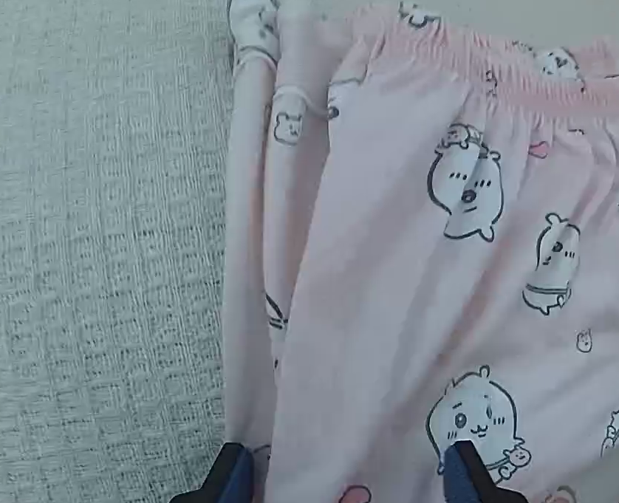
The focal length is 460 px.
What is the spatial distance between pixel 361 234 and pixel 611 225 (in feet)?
0.441

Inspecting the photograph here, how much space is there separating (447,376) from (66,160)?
0.418 feet

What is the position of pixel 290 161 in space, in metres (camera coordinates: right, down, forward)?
(-0.005, -0.025, 0.124)

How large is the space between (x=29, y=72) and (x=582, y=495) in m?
0.256

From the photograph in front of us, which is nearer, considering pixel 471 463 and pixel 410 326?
pixel 471 463

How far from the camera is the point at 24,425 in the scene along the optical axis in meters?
0.089

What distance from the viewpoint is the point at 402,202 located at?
12.5 cm

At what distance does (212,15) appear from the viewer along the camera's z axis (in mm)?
144

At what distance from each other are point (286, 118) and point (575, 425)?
0.147 metres

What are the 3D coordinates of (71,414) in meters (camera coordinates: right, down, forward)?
(-0.059, 0.037, 0.095)

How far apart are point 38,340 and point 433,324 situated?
0.348ft

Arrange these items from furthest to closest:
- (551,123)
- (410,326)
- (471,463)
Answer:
1. (551,123)
2. (410,326)
3. (471,463)

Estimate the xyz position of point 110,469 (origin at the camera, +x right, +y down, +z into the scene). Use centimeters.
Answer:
(-5.0, 5.0, 9.4)

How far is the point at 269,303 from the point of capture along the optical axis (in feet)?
0.376

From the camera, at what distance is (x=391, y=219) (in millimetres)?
123

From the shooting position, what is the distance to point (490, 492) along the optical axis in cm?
7.8

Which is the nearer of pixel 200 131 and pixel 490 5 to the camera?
pixel 200 131

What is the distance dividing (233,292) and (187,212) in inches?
1.03

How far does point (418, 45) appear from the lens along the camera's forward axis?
5.83 inches

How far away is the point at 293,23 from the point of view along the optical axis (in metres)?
0.139

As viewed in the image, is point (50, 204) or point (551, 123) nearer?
point (50, 204)

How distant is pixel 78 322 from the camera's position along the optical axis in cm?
10.2

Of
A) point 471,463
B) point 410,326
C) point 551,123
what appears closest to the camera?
point 471,463
